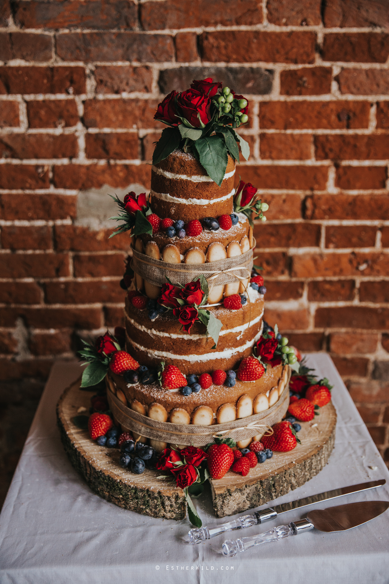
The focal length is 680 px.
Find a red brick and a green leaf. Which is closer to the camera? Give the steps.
Red brick: pixel (115, 47), depth ~ 128.7 cm
Green leaf: pixel (213, 156), depth ~ 97.0 cm
Depths: 97.0 < 128.7
Answer: green leaf
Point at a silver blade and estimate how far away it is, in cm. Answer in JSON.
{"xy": [327, 495], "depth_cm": 105.2}
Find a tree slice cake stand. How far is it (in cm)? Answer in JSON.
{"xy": [171, 494], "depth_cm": 100.6}
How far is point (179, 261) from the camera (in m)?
1.010
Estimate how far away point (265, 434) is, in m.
1.093
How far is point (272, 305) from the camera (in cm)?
148.6
